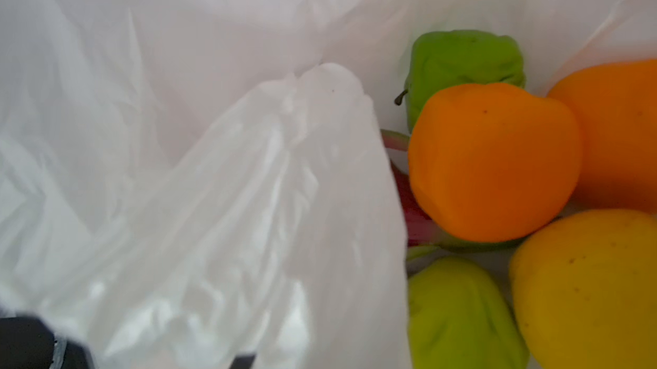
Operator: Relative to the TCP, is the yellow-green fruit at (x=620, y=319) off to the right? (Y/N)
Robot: Y
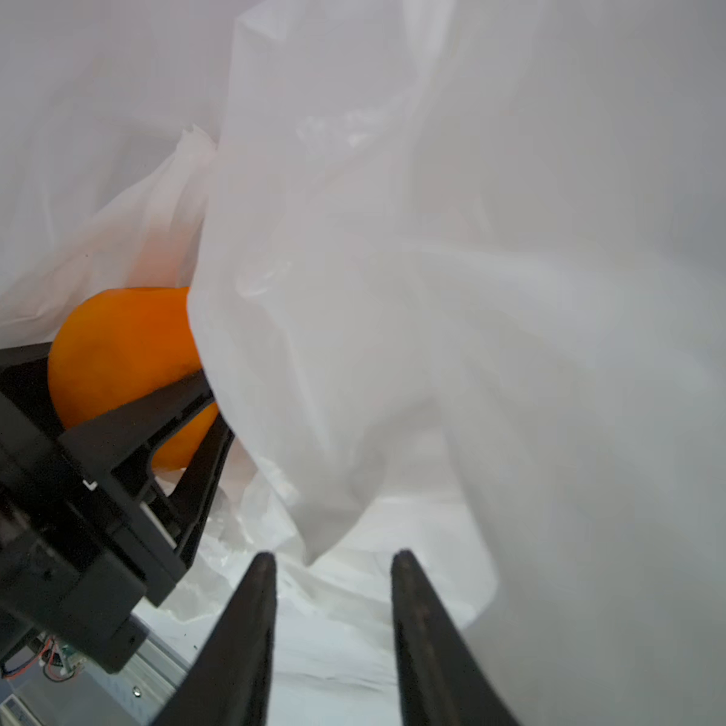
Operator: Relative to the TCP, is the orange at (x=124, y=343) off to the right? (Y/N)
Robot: N
